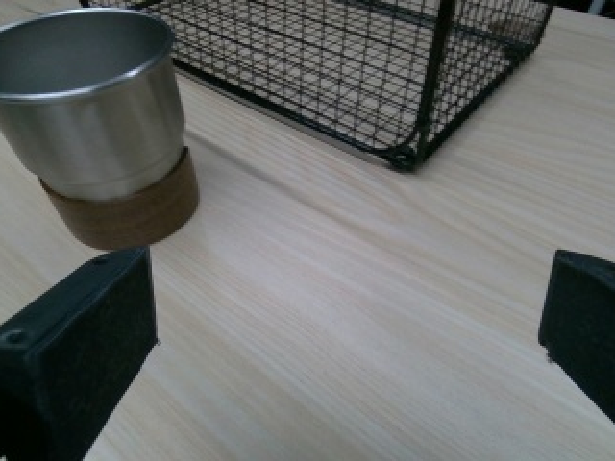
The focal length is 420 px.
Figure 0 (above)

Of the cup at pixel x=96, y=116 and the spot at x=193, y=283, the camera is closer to the cup at pixel x=96, y=116.
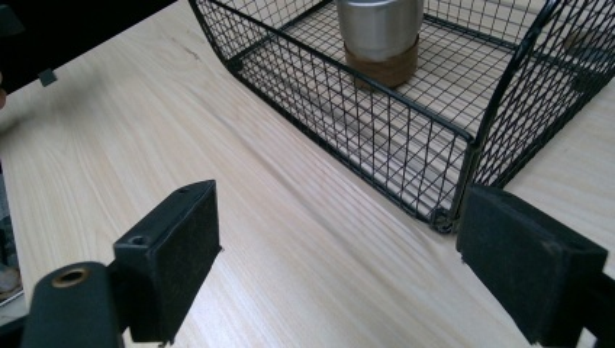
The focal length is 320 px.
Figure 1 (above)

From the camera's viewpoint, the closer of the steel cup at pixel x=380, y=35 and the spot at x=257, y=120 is the steel cup at pixel x=380, y=35.
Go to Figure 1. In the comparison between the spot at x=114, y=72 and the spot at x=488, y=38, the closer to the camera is the spot at x=488, y=38.
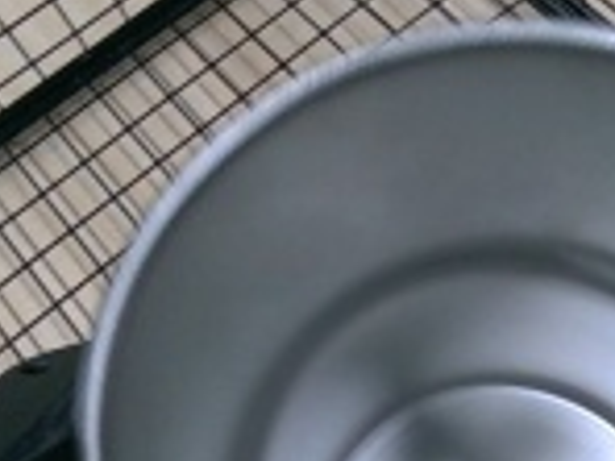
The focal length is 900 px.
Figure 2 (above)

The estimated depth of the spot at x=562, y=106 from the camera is 8.4 cm.
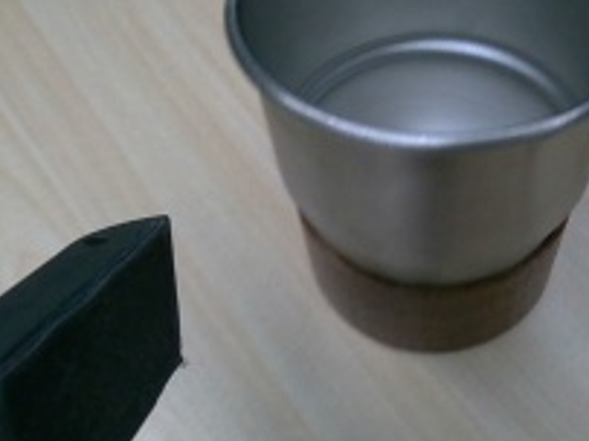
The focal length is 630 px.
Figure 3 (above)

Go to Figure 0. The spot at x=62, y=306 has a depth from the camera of 6.5 cm.
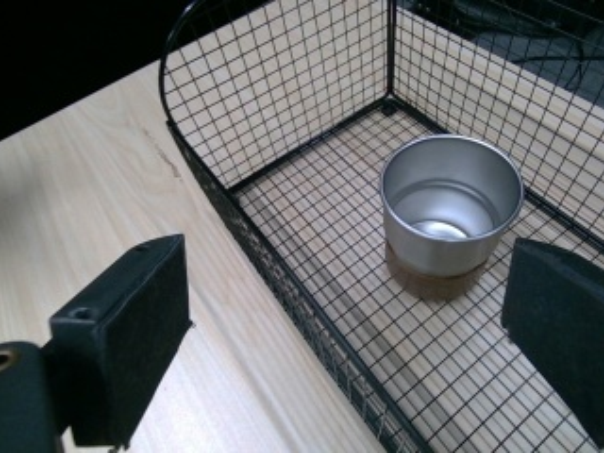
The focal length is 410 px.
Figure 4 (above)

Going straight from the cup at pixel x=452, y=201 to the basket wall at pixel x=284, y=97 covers 22.5 cm.
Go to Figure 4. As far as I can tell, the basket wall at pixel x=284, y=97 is 43.0 cm from the camera.
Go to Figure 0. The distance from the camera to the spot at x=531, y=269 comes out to 19.5 cm.
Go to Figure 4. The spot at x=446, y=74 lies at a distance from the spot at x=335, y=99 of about 11.3 cm.
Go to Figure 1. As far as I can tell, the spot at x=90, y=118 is 39.1 cm from the camera.
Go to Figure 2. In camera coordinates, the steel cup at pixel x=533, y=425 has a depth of 10.5 cm.
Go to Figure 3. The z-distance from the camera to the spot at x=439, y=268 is 12.4 cm.
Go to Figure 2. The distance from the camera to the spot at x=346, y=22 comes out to 23.5 cm.
